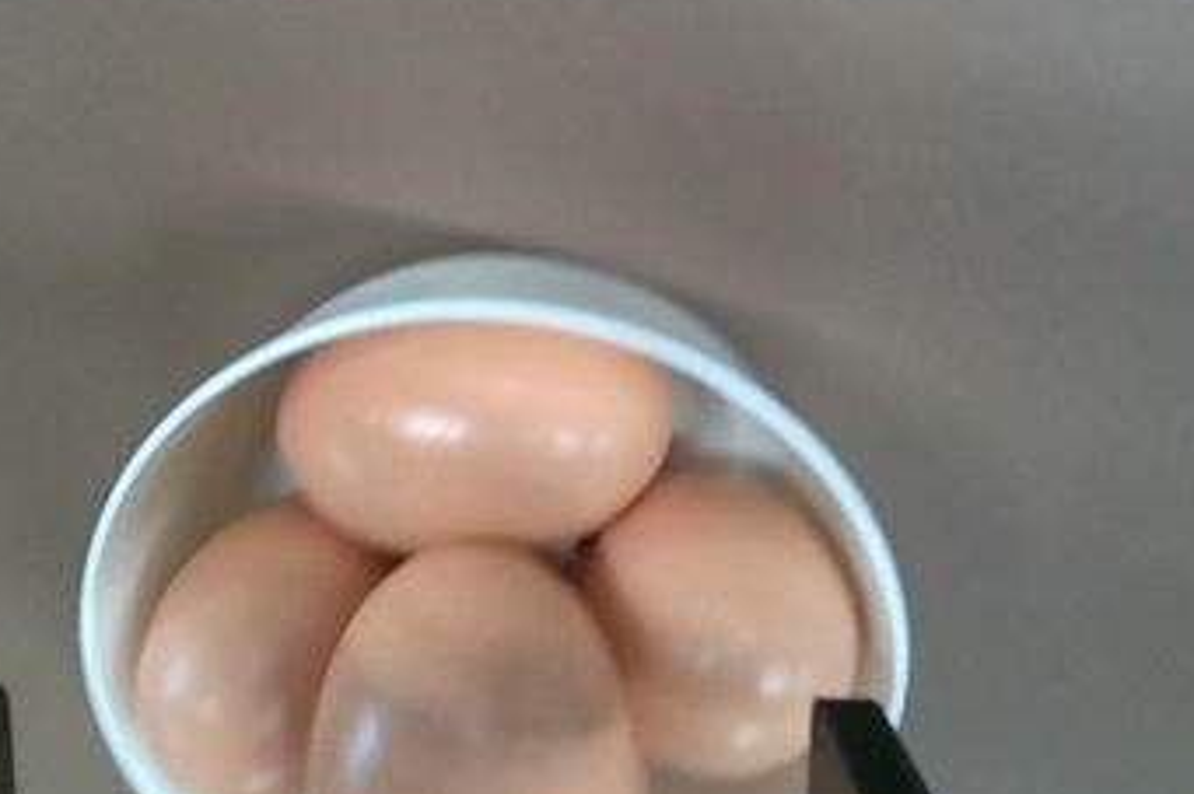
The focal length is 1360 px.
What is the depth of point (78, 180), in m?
0.223
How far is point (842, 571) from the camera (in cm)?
20.1
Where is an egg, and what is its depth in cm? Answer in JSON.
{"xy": [477, 771], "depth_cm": 17.5}
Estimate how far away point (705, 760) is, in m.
0.195
